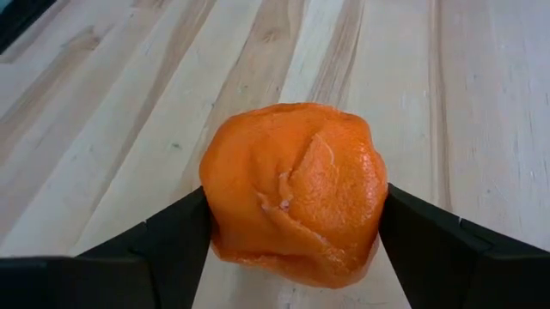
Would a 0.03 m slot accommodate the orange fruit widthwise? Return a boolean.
False
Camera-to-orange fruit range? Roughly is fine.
0.09 m.
